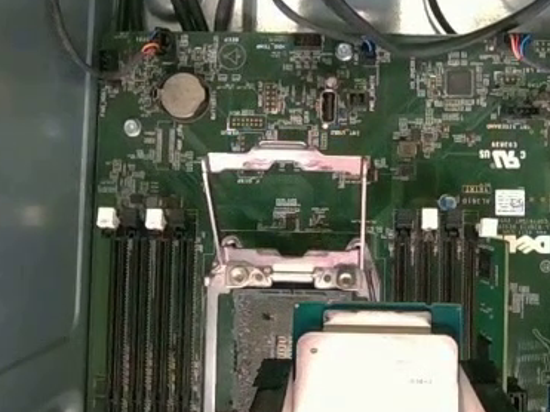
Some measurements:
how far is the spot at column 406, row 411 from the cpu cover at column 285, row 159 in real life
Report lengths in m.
Roughly 0.126 m in a straight line.
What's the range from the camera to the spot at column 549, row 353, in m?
I'd say 0.248 m.
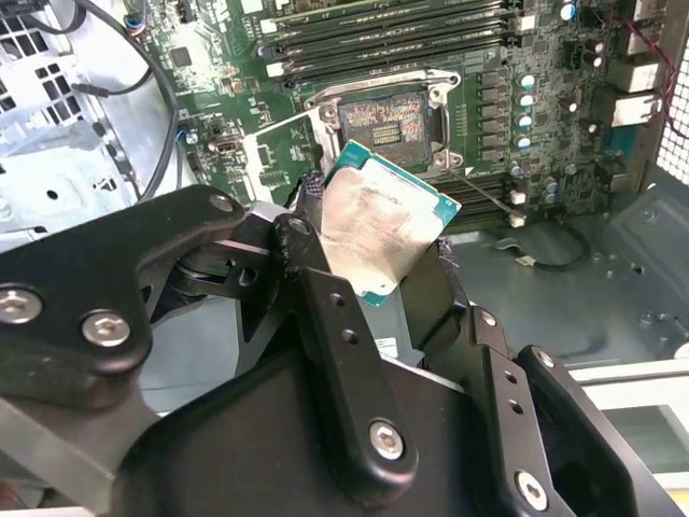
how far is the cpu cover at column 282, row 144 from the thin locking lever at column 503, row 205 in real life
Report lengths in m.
Roughly 0.168 m in a straight line.
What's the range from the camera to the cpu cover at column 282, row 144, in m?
I'd say 0.301 m.
